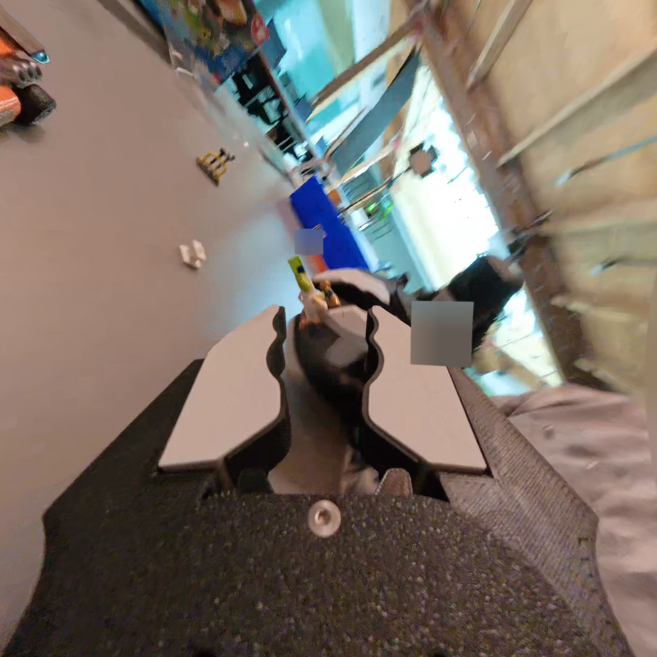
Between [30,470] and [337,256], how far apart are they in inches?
29.81

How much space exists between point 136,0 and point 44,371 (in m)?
0.59

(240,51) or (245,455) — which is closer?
(245,455)

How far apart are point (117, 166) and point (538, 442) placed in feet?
1.50

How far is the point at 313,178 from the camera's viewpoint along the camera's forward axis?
0.77 metres

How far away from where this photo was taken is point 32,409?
0.10 m

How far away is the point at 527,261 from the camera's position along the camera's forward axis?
15.251 ft

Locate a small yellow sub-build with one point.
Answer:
[215, 163]

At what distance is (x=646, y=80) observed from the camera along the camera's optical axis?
90.18 inches

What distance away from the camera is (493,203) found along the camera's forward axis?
182.20 inches

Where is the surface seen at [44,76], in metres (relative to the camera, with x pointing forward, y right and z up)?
(0.180, -0.186, 0.165)

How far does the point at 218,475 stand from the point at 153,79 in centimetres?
45.8

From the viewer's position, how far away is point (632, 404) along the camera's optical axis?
313 millimetres

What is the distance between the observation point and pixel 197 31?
43.9cm

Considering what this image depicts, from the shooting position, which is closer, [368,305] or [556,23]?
[368,305]

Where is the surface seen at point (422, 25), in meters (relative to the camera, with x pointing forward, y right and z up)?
(4.165, 1.419, 4.578)

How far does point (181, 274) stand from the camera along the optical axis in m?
0.21

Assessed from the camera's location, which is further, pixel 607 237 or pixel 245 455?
pixel 607 237
